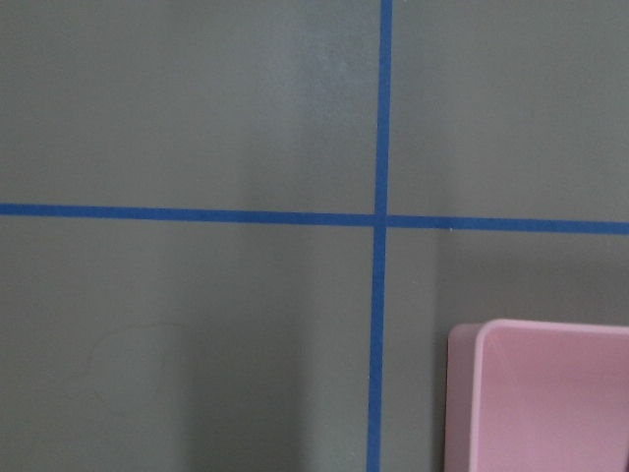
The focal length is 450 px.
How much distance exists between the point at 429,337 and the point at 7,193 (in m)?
0.374

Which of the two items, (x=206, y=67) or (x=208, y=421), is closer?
(x=208, y=421)

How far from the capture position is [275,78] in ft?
1.280

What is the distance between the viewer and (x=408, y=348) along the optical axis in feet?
1.177

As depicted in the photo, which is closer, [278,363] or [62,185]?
[278,363]

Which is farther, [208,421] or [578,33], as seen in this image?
[578,33]

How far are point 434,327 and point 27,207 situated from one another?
0.354 m

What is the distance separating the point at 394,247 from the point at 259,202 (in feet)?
0.383

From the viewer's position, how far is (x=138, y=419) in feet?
1.183

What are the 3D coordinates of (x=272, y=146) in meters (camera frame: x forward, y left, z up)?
(0.383, 0.036, 0.075)

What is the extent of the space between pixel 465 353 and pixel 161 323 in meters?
0.234

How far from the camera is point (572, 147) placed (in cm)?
37.4

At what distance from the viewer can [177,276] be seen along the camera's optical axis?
1.223ft

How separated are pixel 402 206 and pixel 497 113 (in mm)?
112

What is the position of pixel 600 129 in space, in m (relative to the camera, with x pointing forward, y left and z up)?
(0.374, -0.235, 0.087)

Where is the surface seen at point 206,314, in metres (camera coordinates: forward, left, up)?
(0.368, 0.088, -0.065)

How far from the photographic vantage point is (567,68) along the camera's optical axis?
38.2cm

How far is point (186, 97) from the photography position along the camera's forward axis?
0.391 metres

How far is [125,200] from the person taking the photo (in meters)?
0.382

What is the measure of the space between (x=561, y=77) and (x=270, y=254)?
28.5 cm

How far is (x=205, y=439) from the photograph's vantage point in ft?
1.170
